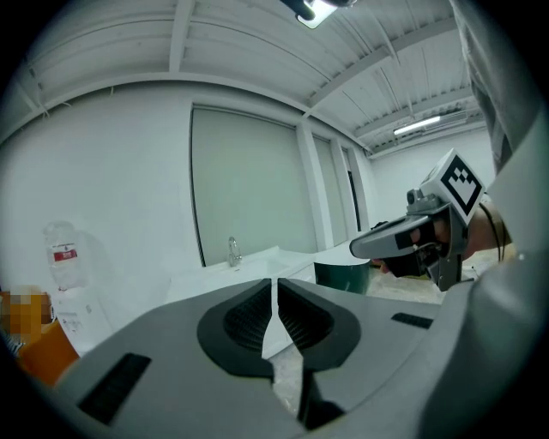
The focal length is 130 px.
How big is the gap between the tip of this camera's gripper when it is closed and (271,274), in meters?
1.02

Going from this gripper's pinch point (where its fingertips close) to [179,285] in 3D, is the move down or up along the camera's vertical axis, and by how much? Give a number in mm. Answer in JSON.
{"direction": "down", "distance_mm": 430}

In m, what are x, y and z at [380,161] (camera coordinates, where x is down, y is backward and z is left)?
(-1.800, -3.267, -3.356)

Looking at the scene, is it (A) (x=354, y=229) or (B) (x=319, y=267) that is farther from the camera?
(A) (x=354, y=229)

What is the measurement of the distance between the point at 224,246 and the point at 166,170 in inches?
33.24

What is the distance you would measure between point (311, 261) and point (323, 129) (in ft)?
7.75

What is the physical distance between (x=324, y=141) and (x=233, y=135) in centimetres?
191.0

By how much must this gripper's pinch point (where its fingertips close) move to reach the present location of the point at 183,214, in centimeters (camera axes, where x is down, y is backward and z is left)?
(-7.8, -77.9, 72.6)

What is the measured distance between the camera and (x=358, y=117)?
2.01m

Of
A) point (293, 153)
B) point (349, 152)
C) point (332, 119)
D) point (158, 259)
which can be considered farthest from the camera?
point (349, 152)

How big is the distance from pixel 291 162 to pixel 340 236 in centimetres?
162.7

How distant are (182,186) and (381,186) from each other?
4828mm

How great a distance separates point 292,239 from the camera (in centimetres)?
165.5

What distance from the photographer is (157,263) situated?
2.438 feet

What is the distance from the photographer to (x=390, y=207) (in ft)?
10.51

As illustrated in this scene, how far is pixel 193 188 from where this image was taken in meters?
1.07

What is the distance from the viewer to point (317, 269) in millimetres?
1096

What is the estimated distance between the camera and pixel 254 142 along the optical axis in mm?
1455

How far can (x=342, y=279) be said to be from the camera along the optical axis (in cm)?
101.2

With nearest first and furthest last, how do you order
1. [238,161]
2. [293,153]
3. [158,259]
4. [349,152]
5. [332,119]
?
[158,259]
[238,161]
[293,153]
[332,119]
[349,152]

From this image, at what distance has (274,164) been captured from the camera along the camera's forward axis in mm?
1595

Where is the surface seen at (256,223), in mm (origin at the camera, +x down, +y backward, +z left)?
(60, -1404, 199)

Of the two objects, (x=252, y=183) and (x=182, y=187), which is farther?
(x=252, y=183)

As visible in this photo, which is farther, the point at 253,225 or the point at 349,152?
the point at 349,152

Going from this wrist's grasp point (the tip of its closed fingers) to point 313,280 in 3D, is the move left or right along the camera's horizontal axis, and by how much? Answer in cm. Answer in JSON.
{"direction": "right", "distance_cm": 28.2}

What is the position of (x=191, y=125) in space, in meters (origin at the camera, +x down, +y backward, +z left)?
(-0.980, -1.059, 0.882)

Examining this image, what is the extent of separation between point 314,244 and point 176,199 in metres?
1.79
